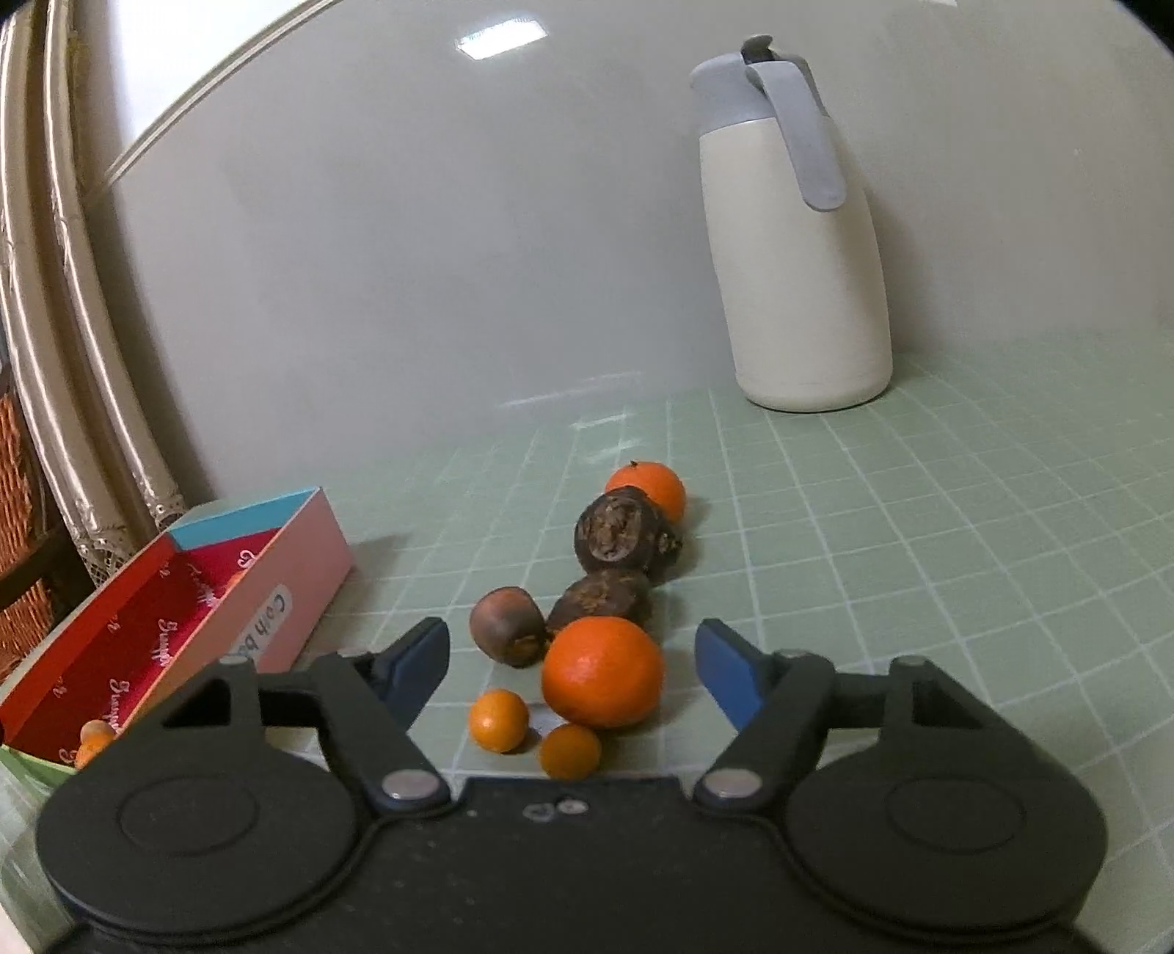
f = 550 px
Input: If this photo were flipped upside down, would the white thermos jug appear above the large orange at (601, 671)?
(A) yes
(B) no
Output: B
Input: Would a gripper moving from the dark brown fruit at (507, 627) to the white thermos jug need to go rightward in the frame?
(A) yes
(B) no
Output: A
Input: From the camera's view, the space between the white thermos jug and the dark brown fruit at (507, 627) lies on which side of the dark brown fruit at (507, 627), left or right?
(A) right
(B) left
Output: A
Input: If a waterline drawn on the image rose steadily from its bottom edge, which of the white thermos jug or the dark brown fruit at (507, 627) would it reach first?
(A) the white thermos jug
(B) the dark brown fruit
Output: B
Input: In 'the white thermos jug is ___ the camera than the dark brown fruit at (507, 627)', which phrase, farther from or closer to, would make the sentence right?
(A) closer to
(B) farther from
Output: B
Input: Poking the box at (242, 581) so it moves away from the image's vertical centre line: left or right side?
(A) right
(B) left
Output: A
